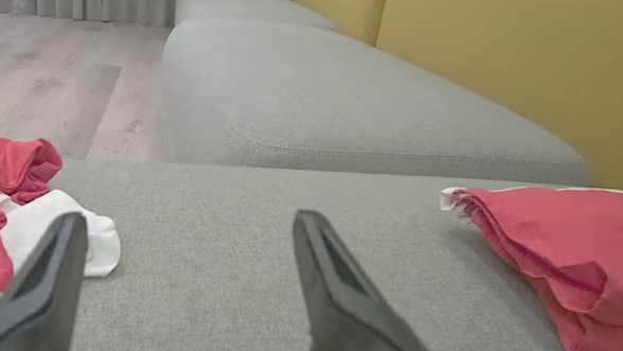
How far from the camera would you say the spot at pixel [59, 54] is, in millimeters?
approximately 2317 millimeters
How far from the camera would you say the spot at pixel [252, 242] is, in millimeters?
approximately 340 millimeters
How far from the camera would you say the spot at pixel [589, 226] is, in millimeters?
approximately 342 millimeters
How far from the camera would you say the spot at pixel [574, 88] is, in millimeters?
approximately 969 millimeters
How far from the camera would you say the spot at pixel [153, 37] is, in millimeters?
approximately 3059 millimeters
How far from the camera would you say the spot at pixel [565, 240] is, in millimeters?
approximately 331 millimeters
